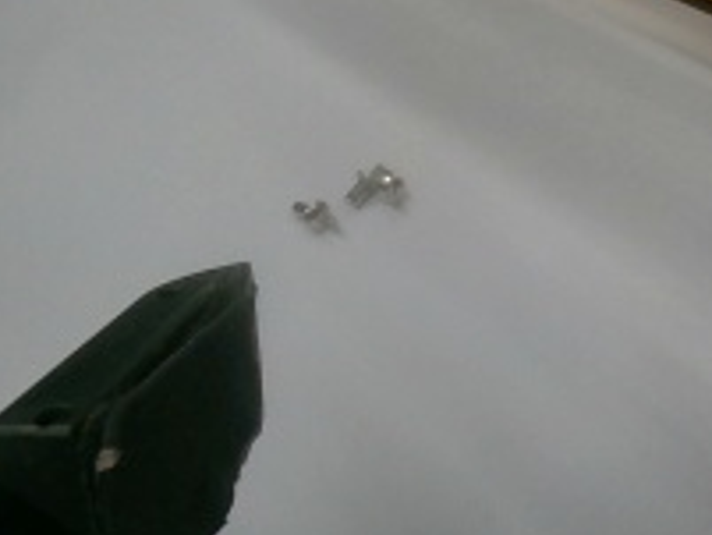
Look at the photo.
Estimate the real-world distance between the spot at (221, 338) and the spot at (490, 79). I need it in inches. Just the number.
8.8
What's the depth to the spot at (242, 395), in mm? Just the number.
91
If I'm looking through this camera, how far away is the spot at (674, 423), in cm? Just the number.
17.9
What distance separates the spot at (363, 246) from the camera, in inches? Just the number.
9.2
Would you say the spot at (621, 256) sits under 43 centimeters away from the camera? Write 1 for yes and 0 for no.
1
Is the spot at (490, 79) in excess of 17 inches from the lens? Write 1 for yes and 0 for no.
0
